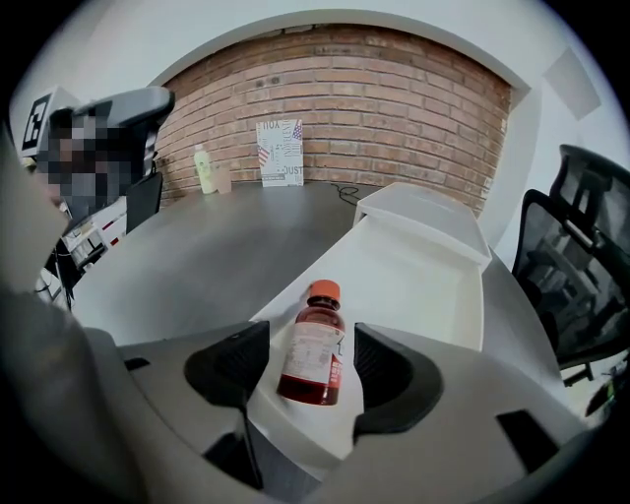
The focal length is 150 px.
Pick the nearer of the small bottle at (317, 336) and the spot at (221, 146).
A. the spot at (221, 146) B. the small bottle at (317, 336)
B.
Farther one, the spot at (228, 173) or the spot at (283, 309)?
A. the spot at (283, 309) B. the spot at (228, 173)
B.
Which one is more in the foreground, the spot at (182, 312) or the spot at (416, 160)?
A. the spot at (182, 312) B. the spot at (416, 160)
A.
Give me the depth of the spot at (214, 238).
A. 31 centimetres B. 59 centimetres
A.
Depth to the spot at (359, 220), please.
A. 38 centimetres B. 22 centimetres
B.
